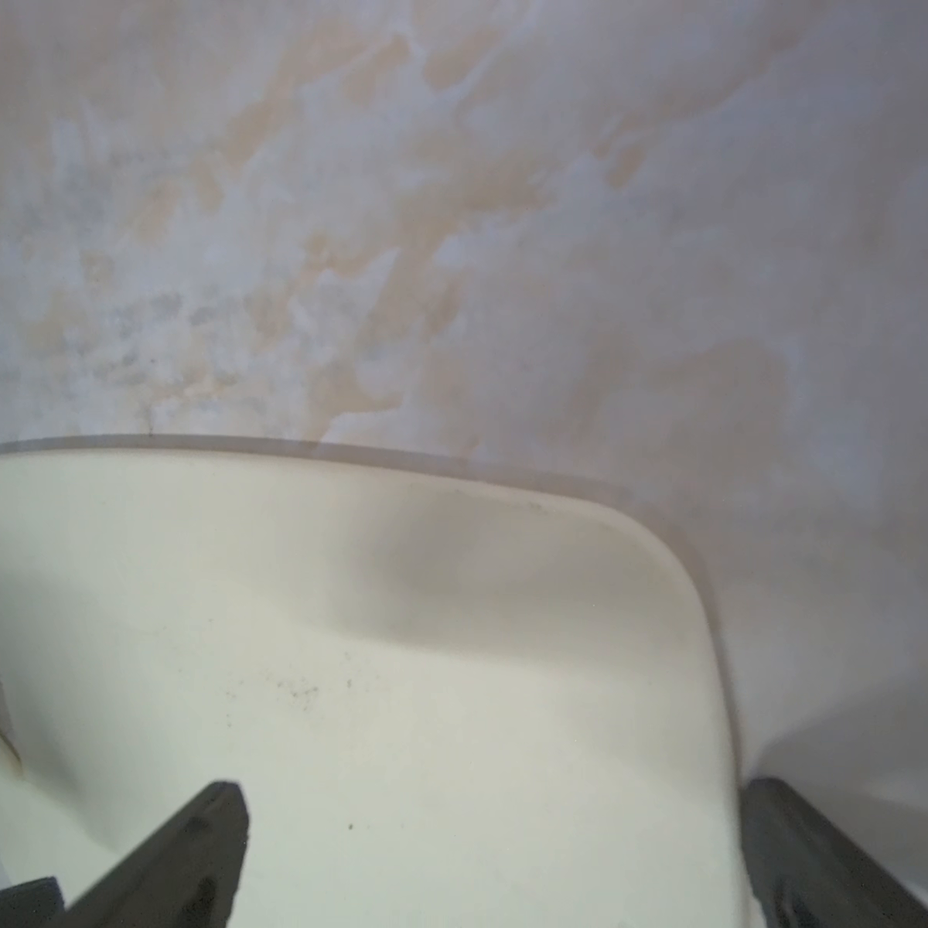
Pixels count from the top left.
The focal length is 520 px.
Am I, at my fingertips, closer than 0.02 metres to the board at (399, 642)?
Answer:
nope
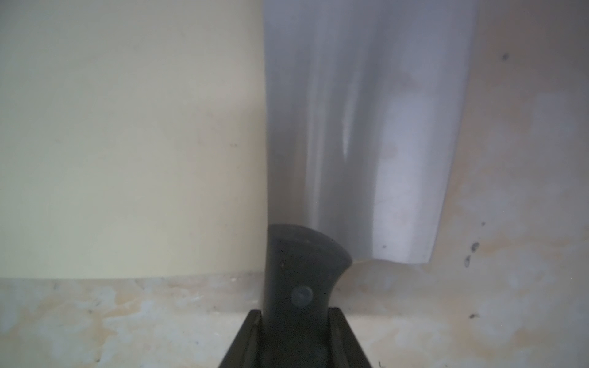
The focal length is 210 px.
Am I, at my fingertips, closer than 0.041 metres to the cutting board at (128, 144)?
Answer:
nope
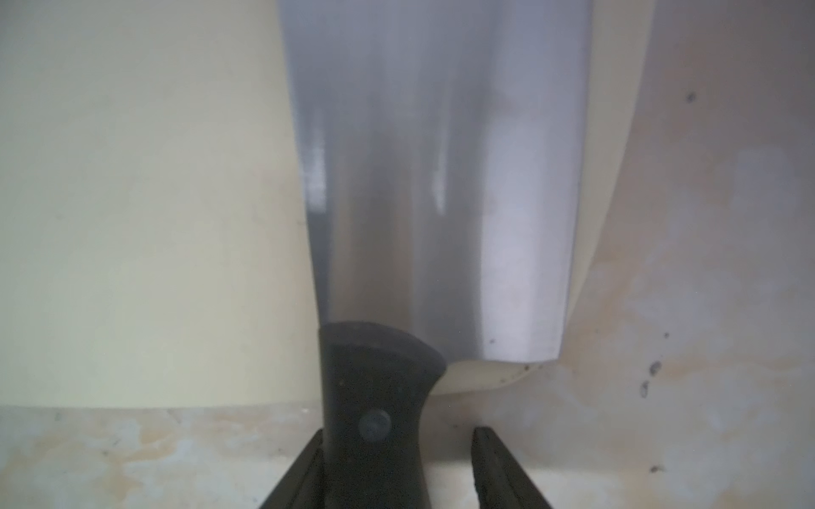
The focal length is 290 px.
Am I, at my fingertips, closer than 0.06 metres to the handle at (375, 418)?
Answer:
yep
